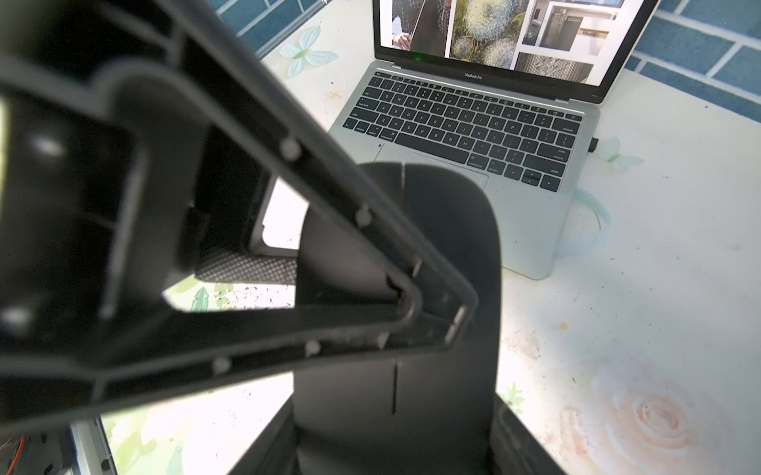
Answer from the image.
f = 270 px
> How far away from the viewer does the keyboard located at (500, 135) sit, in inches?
It's about 12.7 in away.
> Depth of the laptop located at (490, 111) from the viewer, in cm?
Looks like 34.2 cm.
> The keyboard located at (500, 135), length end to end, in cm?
Probably 28.1 cm.
